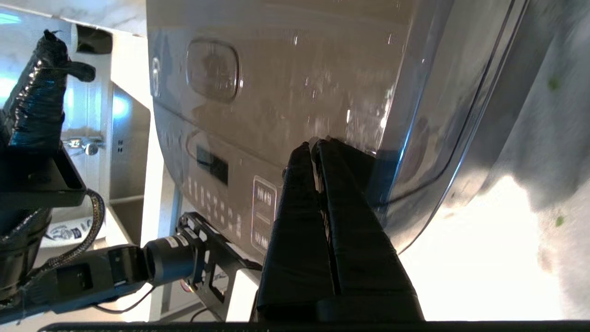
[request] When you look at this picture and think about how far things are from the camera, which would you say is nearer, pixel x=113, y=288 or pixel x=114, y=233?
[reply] Pixel x=113, y=288
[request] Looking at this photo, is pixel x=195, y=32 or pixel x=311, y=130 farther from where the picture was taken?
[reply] Pixel x=195, y=32
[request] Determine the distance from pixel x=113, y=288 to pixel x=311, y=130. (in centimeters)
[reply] ~50.1 centimeters
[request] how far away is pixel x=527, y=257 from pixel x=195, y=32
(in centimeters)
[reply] ~27.6 centimeters
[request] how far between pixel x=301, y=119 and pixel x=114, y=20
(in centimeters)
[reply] ~61.5 centimeters
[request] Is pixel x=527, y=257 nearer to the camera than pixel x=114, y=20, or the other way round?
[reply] Pixel x=527, y=257
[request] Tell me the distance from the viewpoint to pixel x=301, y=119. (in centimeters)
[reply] ~13.8 centimeters
